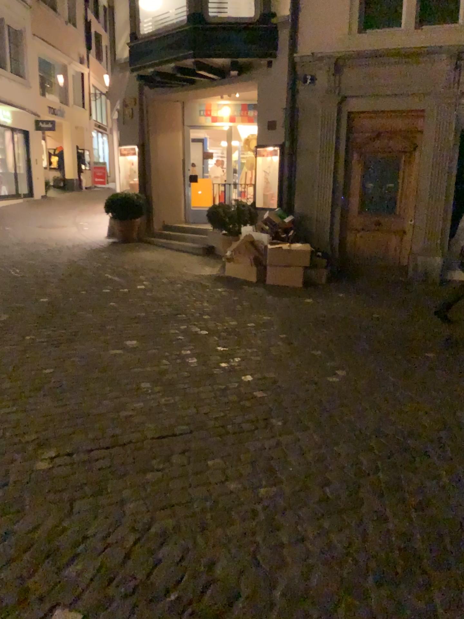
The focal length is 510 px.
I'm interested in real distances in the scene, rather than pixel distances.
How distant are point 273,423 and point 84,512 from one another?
1243 mm

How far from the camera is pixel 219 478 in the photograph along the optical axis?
2451 mm

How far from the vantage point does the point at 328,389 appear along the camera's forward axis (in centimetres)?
357

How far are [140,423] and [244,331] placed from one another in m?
2.03

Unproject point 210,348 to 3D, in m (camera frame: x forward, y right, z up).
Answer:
(4.32, -0.17, -0.38)

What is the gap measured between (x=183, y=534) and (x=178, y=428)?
92 centimetres

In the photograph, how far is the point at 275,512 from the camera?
7.23 ft

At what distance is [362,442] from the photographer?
2.83 meters

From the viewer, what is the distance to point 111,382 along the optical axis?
11.6 ft

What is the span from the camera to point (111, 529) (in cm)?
207

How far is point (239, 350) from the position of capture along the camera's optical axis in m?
4.30

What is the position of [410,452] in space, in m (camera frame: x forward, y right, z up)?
(2.74, 0.96, -0.79)

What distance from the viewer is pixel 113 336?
4.53m

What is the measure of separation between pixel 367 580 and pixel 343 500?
46 centimetres

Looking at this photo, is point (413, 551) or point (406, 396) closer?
point (413, 551)

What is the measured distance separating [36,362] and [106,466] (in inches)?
64.7

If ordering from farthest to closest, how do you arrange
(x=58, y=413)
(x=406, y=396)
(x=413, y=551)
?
(x=406, y=396) > (x=58, y=413) > (x=413, y=551)

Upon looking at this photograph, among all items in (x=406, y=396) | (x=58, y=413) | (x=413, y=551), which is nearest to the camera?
(x=413, y=551)

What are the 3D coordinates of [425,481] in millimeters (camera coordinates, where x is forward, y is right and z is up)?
(2475, 934, -858)

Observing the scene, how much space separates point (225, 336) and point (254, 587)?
116 inches

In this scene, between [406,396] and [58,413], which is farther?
[406,396]

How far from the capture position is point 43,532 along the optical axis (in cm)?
205
